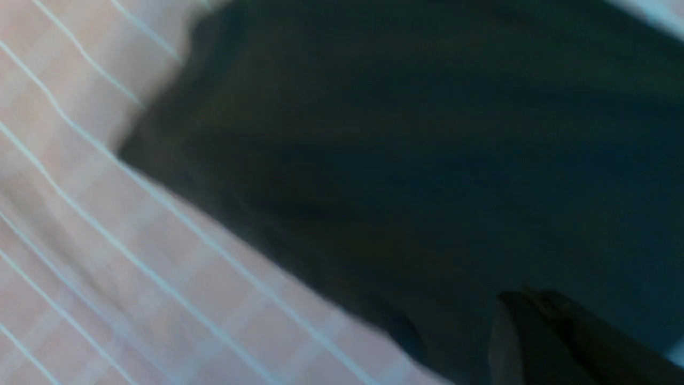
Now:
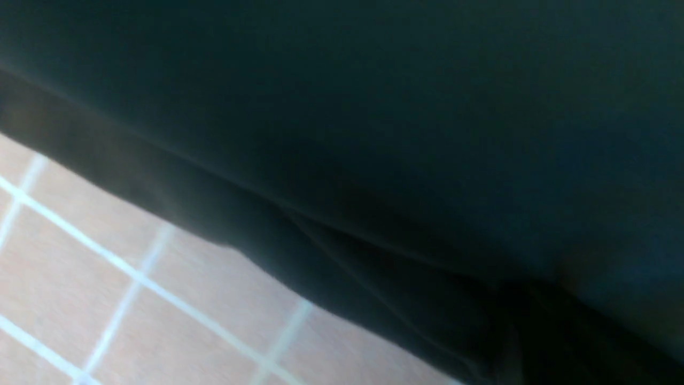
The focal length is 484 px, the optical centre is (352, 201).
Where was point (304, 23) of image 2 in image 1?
[447, 252]
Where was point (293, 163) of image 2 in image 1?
[429, 311]
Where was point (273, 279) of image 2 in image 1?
[407, 364]
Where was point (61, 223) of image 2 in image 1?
[300, 317]
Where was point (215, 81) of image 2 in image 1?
[399, 267]
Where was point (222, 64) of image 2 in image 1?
[404, 261]
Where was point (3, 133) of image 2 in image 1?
[277, 267]
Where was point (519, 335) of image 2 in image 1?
on the gripper
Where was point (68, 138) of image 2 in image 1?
[313, 276]
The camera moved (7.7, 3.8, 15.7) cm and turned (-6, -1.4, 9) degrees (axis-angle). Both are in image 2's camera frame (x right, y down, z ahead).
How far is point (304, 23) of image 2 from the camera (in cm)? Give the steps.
Same point in image 1: (447, 252)
Lens distortion: small
Corrected for the turn = (447, 252) rotated by (6, 1.4, -9) degrees = (462, 185)
Parallax in y = 185 - 23 = 162 px
Pixels from centre = 185 - 201 = -16 px
Depth = (focal length * move down - pixels from centre * move ahead) / parallax = (484 * 3.8 - (-16) * 15.7) / 162 = (1839.2 - (-251.2)) / 162 = 2090.4 / 162 = 12.9 cm
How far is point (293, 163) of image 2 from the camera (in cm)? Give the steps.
Same point in image 1: (429, 311)
Lens distortion: small
Corrected for the turn = (429, 311) rotated by (6, 1.4, -9) degrees = (452, 245)
Parallax in x = 452 - 293 = 159 px
Pixels from centre = 452 - 352 = 100 px
Depth = (focal length * move right - pixels from centre * move ahead) / parallax = (484 * 7.7 - 100 * 15.7) / 159 = (3726.8 - 1570) / 159 = 2156.8 / 159 = 13.6 cm
